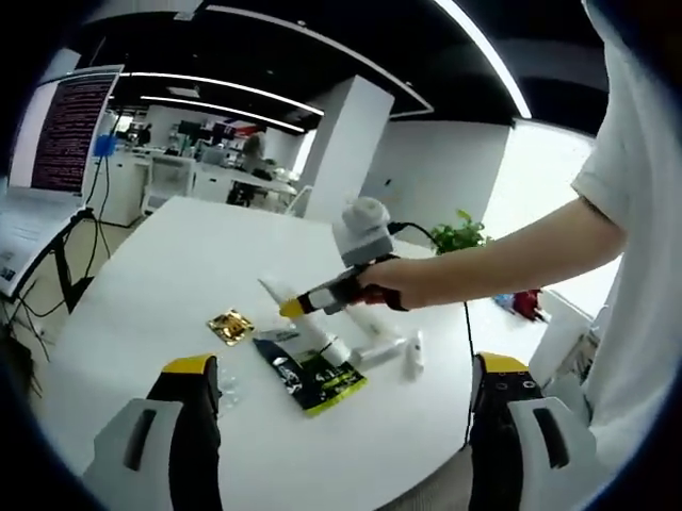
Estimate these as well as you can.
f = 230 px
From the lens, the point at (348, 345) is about 38.1 centimeters away.
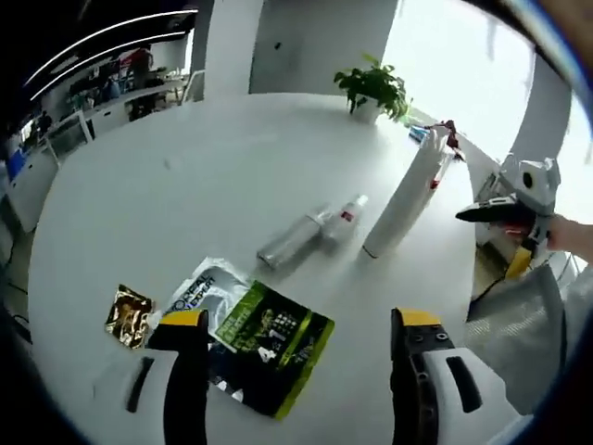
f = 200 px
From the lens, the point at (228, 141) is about 43.0 centimeters away.
